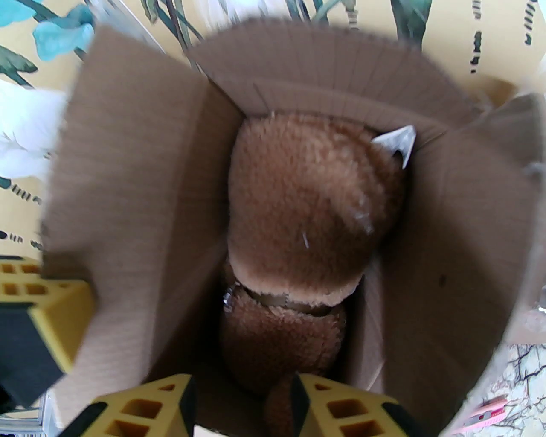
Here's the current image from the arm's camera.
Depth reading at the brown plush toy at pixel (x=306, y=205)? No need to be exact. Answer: The depth of the brown plush toy at pixel (x=306, y=205) is 14 cm.
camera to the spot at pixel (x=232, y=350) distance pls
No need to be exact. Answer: From where the picture was taken, the spot at pixel (x=232, y=350) is about 19 cm away.
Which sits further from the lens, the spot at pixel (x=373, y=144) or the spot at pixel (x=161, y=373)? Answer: Comparing how far the spot at pixel (x=161, y=373) and the spot at pixel (x=373, y=144) are from the camera, the farther is the spot at pixel (x=161, y=373).
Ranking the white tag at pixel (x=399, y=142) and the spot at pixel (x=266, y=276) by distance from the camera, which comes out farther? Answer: Between the white tag at pixel (x=399, y=142) and the spot at pixel (x=266, y=276), the more distant from the lens is the spot at pixel (x=266, y=276).
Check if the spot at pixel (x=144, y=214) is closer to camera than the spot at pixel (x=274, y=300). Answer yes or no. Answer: Yes.
